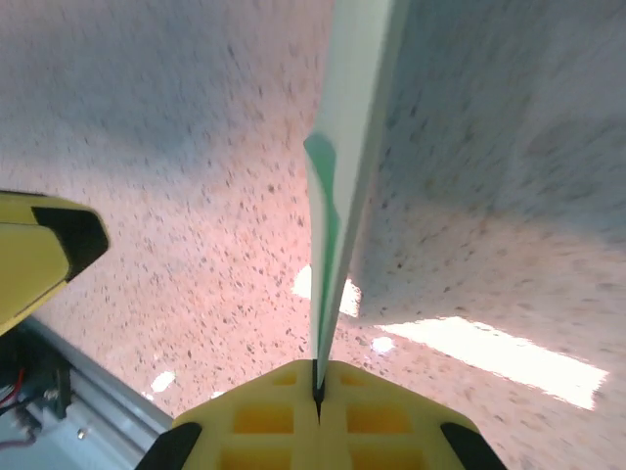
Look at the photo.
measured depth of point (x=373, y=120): 6.2in
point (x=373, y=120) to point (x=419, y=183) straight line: 1.3in
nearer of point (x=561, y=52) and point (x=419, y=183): point (x=561, y=52)
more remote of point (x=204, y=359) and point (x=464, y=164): point (x=204, y=359)
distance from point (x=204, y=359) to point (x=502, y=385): 7.1in
